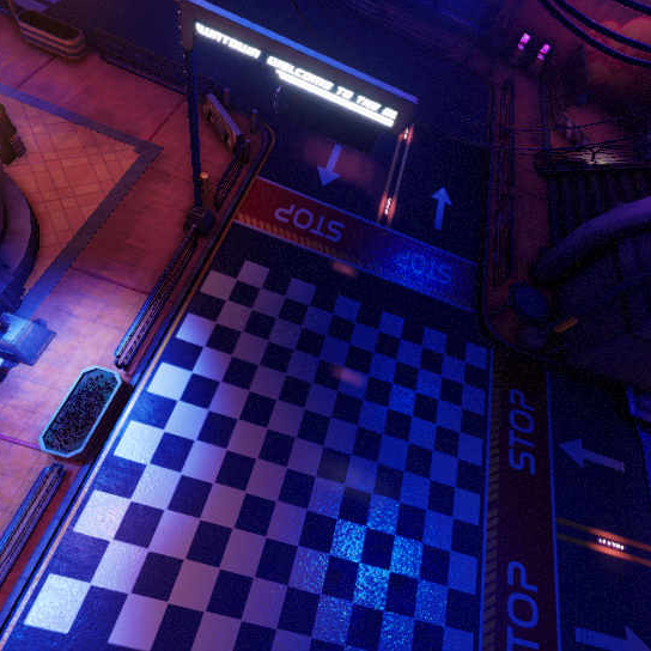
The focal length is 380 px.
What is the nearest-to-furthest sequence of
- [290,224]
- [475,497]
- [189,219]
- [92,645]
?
1. [92,645]
2. [475,497]
3. [189,219]
4. [290,224]

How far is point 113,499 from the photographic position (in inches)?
403

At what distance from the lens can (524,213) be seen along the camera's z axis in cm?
1915

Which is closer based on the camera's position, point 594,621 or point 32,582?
point 32,582

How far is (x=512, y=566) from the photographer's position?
38.7 feet

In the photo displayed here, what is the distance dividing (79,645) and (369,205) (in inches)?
651

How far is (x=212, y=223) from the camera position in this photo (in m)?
14.1

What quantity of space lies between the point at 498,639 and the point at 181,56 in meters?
25.6

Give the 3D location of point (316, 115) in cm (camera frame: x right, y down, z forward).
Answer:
(-20, -505, 907)

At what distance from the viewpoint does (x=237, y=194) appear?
15172mm

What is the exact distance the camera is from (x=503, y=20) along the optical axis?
24.6 metres

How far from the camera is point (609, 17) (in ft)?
75.0

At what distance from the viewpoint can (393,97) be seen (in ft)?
27.0

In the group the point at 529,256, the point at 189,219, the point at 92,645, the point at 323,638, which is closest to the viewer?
the point at 92,645

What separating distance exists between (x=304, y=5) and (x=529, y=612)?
31170mm

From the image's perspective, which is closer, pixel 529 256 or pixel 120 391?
pixel 120 391

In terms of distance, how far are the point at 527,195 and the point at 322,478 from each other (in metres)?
17.9

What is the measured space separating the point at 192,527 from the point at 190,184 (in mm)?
11672

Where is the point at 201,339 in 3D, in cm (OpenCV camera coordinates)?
(-394, 43, 1256)

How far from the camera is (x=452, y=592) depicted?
11110 millimetres

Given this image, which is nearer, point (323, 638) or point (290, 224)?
point (323, 638)

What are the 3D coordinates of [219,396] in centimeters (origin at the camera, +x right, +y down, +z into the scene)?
(-319, 216, 1194)

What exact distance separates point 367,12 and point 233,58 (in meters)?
10.7
